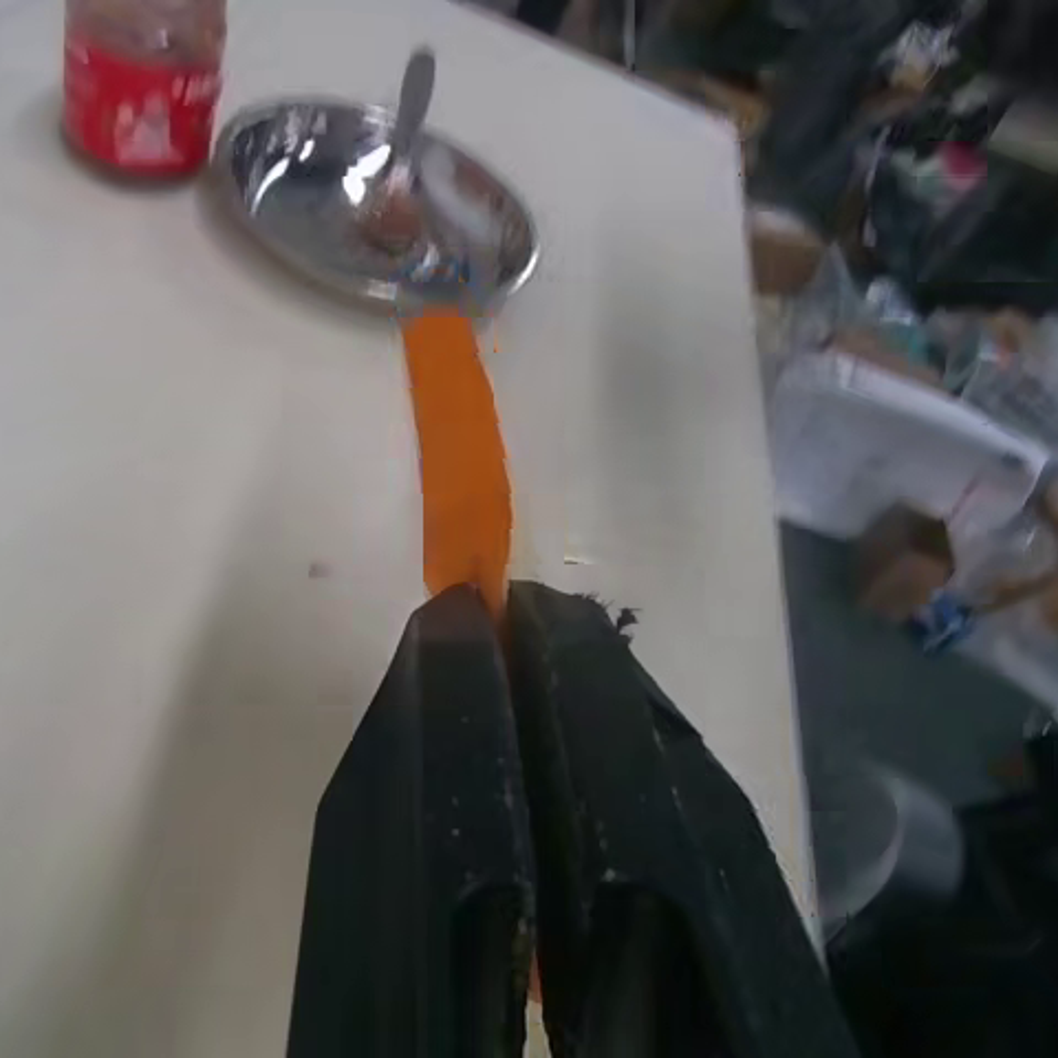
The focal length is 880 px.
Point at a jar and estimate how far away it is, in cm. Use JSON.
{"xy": [142, 56], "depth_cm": 32.2}
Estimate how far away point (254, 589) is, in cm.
25.3
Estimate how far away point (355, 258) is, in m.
0.368
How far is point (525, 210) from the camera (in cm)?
39.4
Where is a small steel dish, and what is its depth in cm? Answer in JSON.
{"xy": [298, 164], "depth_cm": 39.3}
